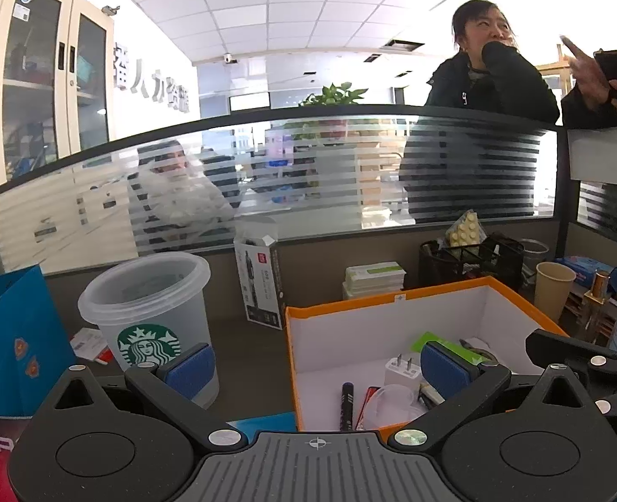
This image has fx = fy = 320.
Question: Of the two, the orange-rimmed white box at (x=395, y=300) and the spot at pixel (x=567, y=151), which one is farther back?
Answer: The spot at pixel (x=567, y=151), I'd say.

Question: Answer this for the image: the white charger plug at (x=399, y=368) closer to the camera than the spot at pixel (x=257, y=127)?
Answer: Yep

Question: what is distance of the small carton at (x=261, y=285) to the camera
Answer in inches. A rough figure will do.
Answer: About 20 in.

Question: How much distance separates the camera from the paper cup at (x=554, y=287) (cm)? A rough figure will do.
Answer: 39 cm or so.

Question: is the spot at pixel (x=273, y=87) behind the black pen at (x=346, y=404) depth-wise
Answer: Yep

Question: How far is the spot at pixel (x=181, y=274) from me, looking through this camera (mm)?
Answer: Around 369 mm.

